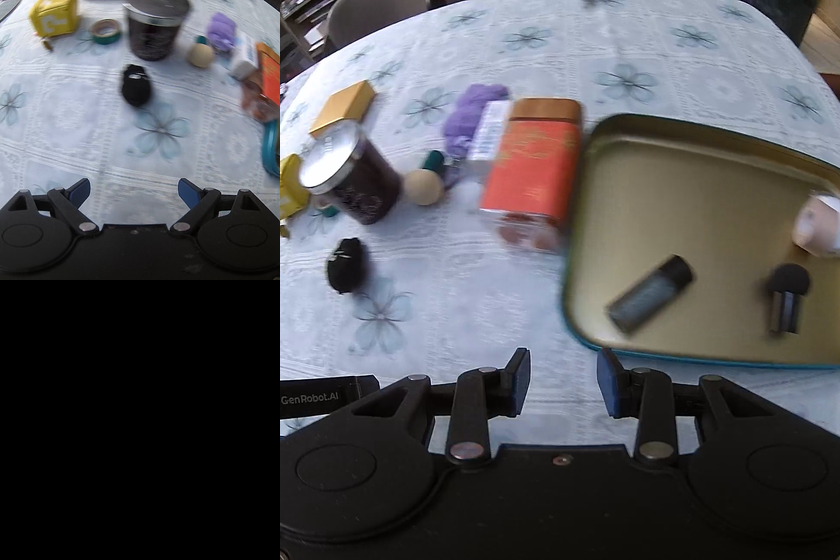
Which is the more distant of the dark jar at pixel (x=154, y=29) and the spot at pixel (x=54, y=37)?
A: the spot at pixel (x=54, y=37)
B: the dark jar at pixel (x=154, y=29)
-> A
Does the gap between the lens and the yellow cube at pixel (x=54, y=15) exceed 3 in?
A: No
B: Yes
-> B
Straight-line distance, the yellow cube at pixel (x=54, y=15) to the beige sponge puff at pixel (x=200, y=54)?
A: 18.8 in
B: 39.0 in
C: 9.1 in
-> C
